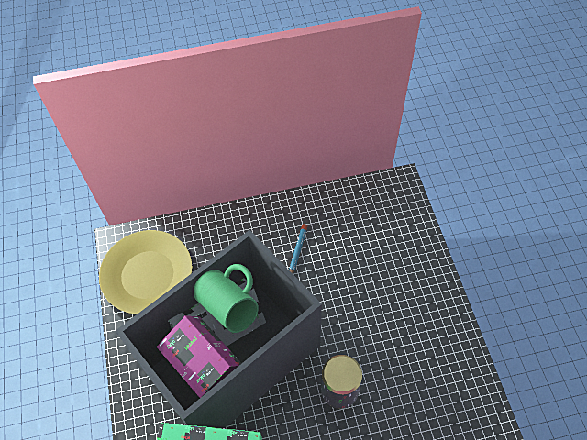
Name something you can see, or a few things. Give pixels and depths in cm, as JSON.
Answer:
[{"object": "marker", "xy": [298, 247], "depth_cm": 143.6}, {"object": "plate", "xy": [143, 269], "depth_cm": 142.8}]

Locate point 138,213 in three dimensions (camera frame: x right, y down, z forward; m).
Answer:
(-0.405, -0.018, 1.715)

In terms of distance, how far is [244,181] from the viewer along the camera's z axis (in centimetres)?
169.9

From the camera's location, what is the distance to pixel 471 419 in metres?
1.256

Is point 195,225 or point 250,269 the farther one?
point 195,225

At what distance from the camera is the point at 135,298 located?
1.392m

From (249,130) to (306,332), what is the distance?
1.782 feet

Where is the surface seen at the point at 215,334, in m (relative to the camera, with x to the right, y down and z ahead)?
(-0.145, 0.214, 1.229)

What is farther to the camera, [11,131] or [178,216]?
[11,131]

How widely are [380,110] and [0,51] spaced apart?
1883 millimetres

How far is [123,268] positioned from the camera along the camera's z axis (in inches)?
56.29

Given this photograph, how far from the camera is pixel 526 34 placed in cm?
270.9

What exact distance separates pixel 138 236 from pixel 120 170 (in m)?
0.191

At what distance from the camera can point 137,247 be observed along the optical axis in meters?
1.448

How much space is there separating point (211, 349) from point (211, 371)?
0.037m

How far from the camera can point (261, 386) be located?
1.238 metres

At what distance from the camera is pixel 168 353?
113.6 centimetres

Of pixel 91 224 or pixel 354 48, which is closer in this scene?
pixel 354 48
